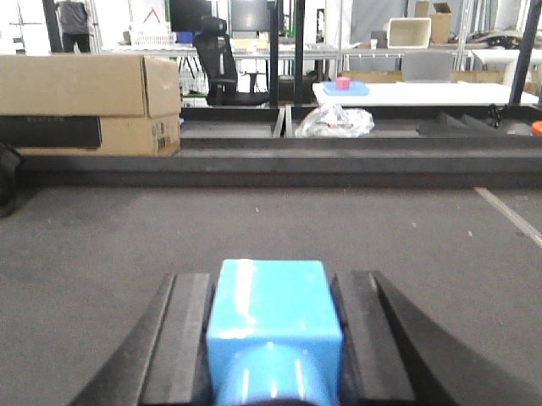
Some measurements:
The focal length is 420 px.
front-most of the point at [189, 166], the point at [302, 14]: the point at [189, 166]
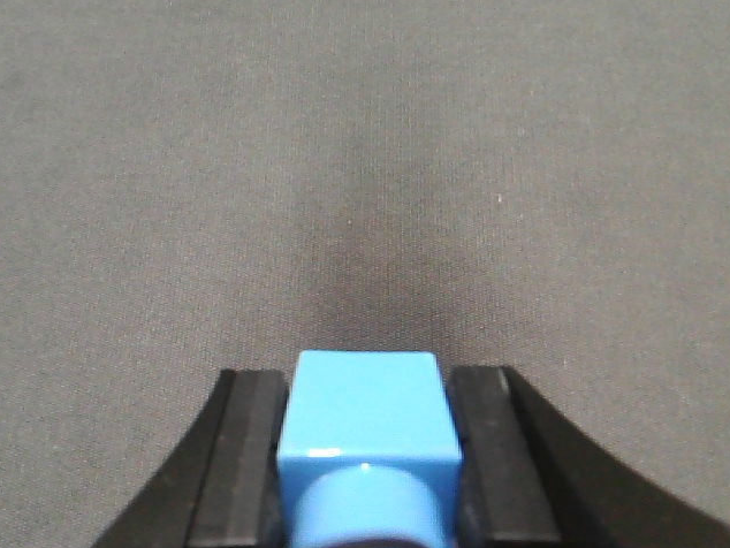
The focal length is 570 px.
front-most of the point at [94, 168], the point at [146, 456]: the point at [146, 456]
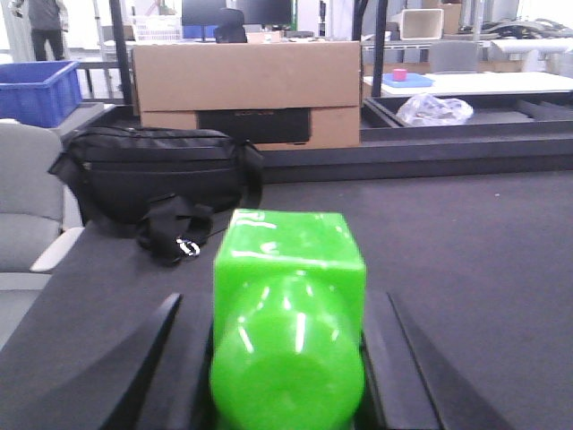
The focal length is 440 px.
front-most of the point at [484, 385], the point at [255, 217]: the point at [255, 217]
